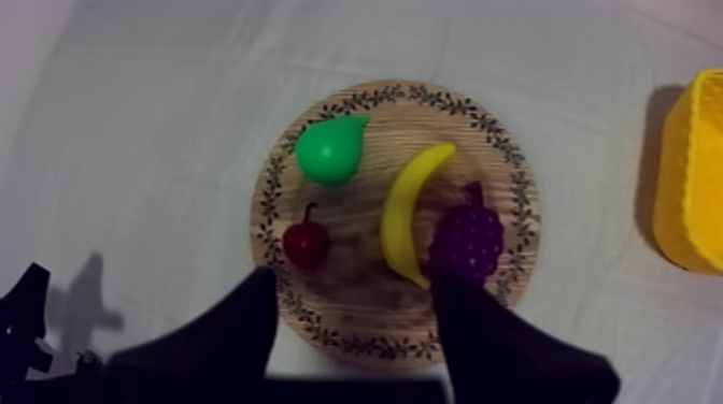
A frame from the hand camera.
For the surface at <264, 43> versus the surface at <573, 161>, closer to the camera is the surface at <573, 161>.
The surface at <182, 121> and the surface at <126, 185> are eleven centimetres apart.
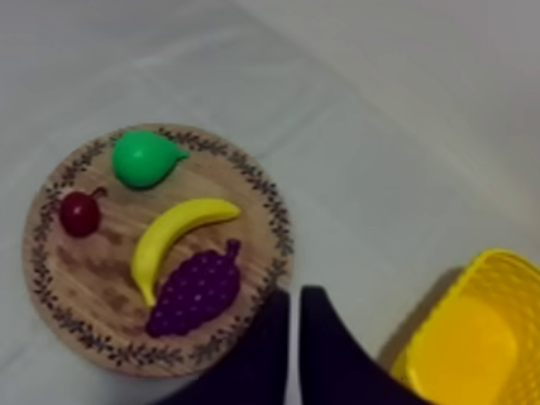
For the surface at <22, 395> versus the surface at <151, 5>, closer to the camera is the surface at <22, 395>.
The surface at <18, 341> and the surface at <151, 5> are fifty-three centimetres apart.
